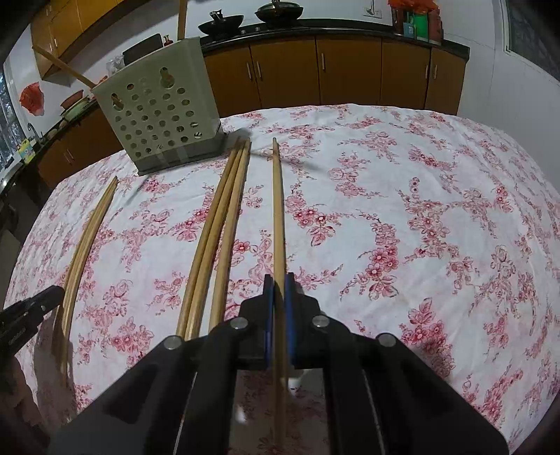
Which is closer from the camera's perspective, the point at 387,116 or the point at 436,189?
the point at 436,189

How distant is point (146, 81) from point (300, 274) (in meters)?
0.234

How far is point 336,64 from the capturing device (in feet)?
3.234

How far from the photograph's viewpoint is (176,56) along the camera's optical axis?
13.7 centimetres

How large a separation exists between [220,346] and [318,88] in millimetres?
1427

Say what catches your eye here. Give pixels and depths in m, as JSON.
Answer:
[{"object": "cabinets", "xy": [315, 70], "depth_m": 1.026}, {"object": "table", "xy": [437, 217], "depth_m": 0.147}]

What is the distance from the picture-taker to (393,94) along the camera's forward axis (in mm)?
1096

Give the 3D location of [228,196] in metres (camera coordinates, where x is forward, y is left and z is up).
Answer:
(0.187, 0.044, 0.028)

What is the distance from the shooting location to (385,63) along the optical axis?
92.5 centimetres

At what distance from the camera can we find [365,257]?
137 mm

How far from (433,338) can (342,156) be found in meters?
0.186

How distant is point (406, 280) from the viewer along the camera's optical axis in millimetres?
120

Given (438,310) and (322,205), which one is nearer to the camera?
(438,310)

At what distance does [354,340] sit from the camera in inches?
2.60

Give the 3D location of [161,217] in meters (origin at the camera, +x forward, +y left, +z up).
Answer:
(0.189, 0.114, 0.011)

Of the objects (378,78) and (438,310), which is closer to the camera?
(438,310)

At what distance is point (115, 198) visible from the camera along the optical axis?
227 millimetres

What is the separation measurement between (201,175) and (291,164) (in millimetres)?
99
